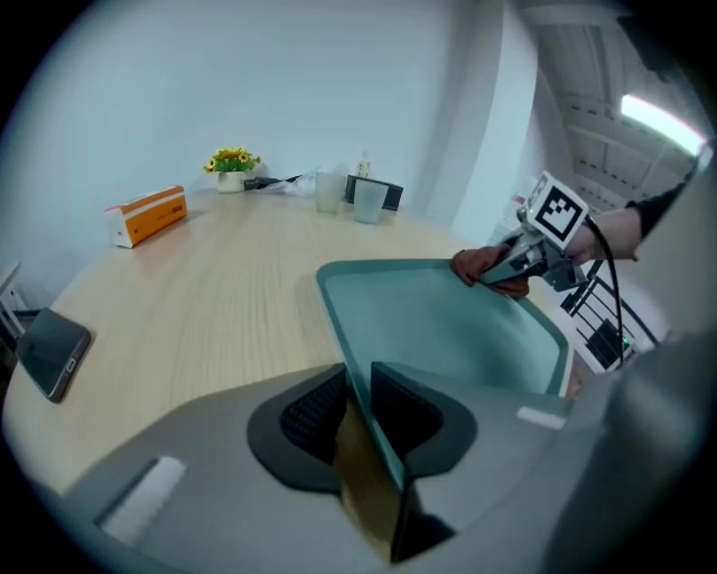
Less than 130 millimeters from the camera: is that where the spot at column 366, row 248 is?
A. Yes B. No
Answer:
B.
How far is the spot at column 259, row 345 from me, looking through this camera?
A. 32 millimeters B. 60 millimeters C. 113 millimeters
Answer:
C.
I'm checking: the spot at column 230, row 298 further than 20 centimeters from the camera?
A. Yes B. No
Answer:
B.
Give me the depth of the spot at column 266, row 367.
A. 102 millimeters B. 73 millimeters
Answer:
A.
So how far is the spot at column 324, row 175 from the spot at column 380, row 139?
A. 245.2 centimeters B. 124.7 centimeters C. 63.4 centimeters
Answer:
C.
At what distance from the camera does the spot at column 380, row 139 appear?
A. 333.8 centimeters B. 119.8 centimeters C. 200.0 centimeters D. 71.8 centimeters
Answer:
D.
